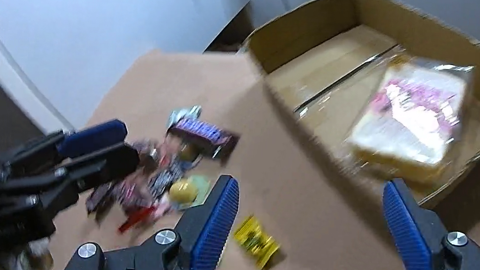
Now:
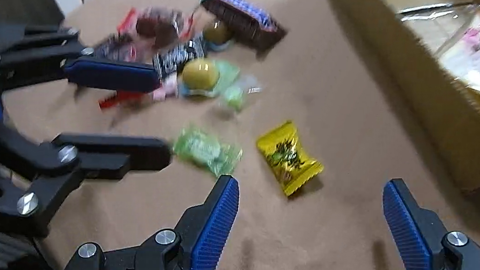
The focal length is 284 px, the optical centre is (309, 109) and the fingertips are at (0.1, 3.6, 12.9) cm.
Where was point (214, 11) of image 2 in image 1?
[179, 135]
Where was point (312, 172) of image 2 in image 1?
[272, 250]
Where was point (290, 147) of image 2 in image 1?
[255, 234]
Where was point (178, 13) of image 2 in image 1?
[154, 142]
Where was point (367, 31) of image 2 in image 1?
[291, 125]
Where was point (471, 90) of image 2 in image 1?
[378, 156]
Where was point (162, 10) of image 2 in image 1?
[142, 143]
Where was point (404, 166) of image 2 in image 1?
[346, 228]
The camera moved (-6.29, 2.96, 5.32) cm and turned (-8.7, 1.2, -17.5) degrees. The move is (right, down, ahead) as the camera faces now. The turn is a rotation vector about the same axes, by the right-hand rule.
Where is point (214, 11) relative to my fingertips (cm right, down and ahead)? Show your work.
In image 1: (179, 135)
Lens distortion: too large to triangulate
Depth by eye ≈ 23.3 cm
Right of the camera ≈ -8.5 cm
Down from the camera ≈ -8.8 cm
From the fingertips = (right, down, depth) − fingertips = (-8.5, -8.8, 23.3) − (0.1, 3.6, 12.9) = (-8.6, -12.4, 10.4) cm
Would closing now pinch that exact spot? no
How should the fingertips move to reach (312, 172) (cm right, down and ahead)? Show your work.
In image 1: (272, 250)
Lens distortion: too large to triangulate
Depth by eye ≈ 16.4 cm
Right of the camera = (x − centre x) × depth / focal length = (312 − 309) × 16.4 / 284 = 0.2 cm
Down from the camera = (y − centre y) × depth / focal length = (172 − 109) × 16.4 / 284 = 3.6 cm
From the fingertips = (right, down, depth) − fingertips = (0.2, 3.6, 16.4) − (0.1, 3.6, 12.9) = (0.1, 0.0, 3.5) cm
Would closing now pinch that exact spot? no
